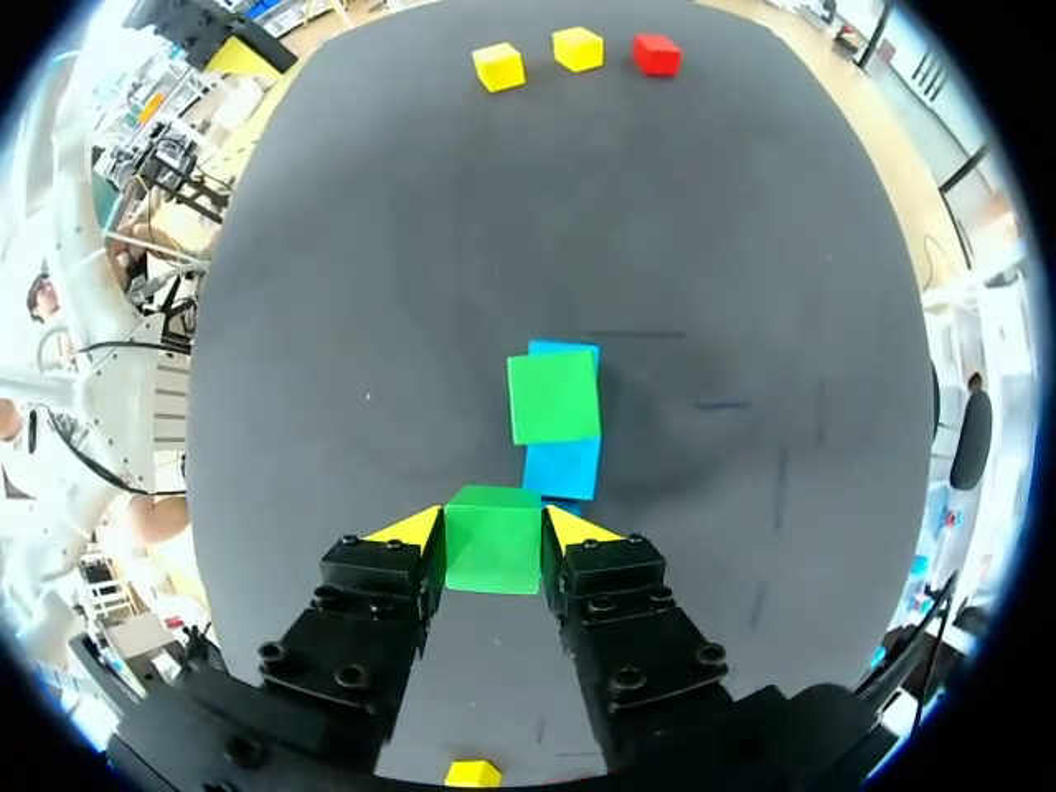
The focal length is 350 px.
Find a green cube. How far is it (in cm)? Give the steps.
Position in the image: (551, 386)
Opposite edges: (550, 353), (557, 442)
Size in the image = √((557 − 550)² + (442 − 353)²) = 89 px
Actual size ≈ 3.0 cm
Depth = focal length × actual size ÷ size in the image = 350 × 3.0 ÷ 89 = 11.8 cm
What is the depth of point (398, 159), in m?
0.208
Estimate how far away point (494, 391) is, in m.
0.178
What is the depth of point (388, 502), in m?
0.182
